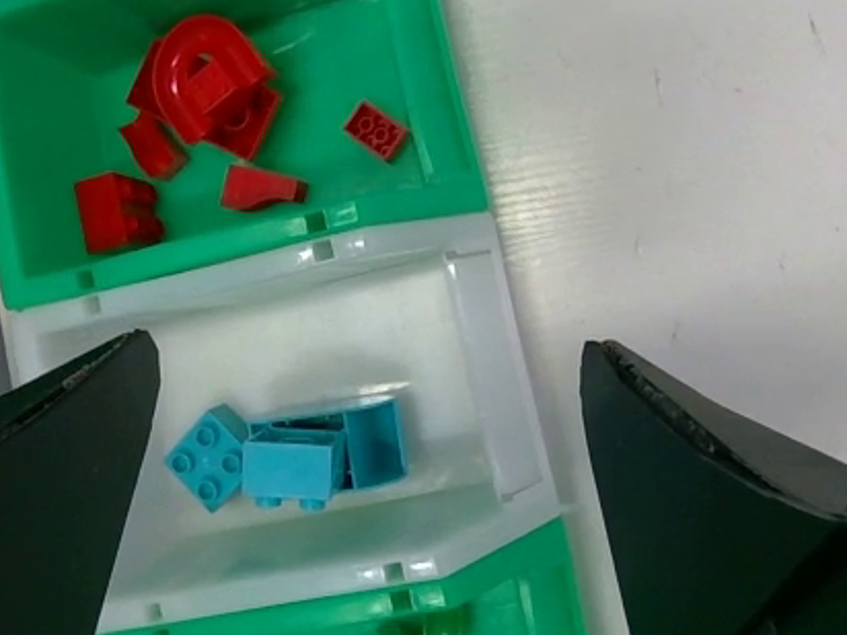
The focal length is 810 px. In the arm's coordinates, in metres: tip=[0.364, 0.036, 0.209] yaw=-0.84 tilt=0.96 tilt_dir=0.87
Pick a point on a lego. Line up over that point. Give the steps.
Lego: pixel (206, 461)
Going straight down, the gripper lands at: (464, 329)
Offset right in the picture ≈ -0.112 m
Offset up in the picture ≈ -0.058 m
Picture right, in the arm's axes = (cos(yaw), sin(yaw)) = (cos(-0.84), sin(-0.84)) = (0.667, -0.745)
Picture up, in the arm's axes = (-sin(yaw), cos(yaw)) = (0.745, 0.667)
Move = offset right * picture right + offset up * picture up = -0.112 * (0.667, -0.745) + (-0.058) * (0.745, 0.667) = (-0.118, 0.045) m
Goal = tip + move = (0.364, 0.036) + (-0.118, 0.045) = (0.246, 0.081) m
Distance to move = sqrt((-0.118)^2 + 0.045^2) = 0.126 m
Lined up before moving (within 0.02 m)? 0.126 >= 0.02, so no
